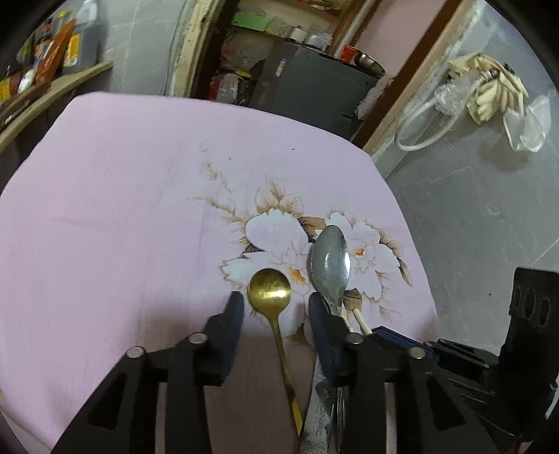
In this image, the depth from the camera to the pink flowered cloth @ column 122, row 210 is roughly 12.4cm.
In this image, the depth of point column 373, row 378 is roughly 5.4cm.
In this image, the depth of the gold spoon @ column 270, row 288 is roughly 13.2cm.
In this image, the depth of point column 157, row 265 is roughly 11.7cm.
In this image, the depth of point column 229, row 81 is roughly 112.2cm.
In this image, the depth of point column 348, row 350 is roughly 7.1cm.
